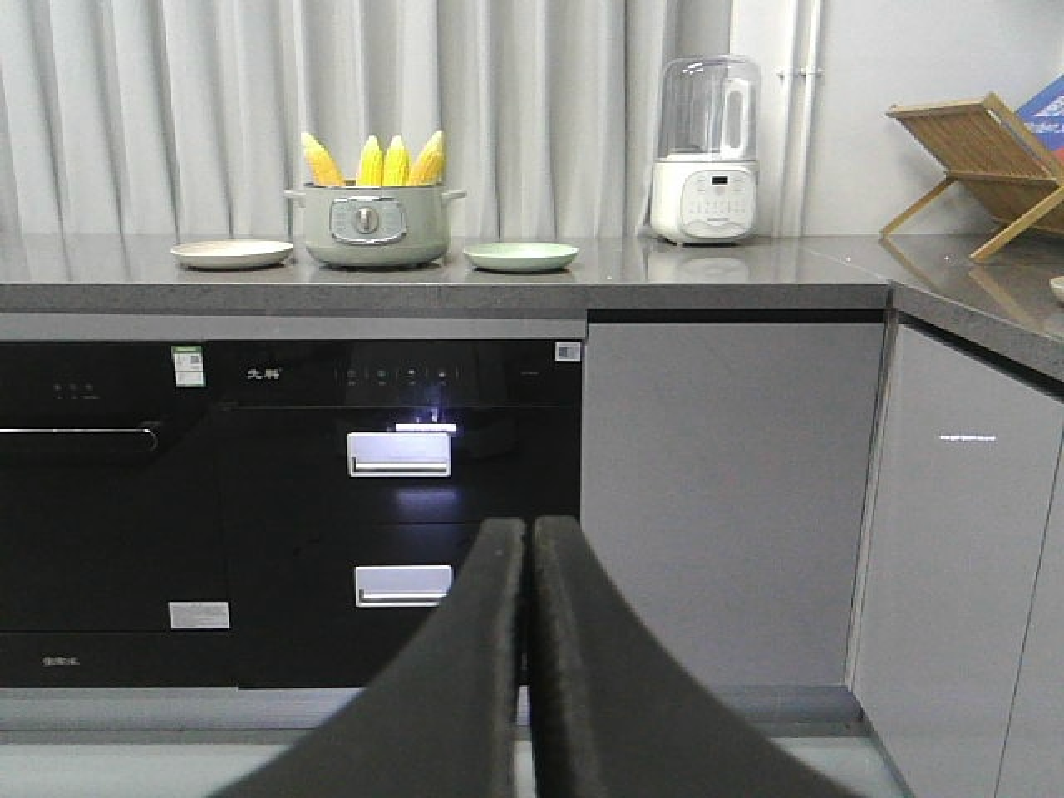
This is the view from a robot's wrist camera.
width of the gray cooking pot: 0.126 m
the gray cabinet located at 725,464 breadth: 0.454 m
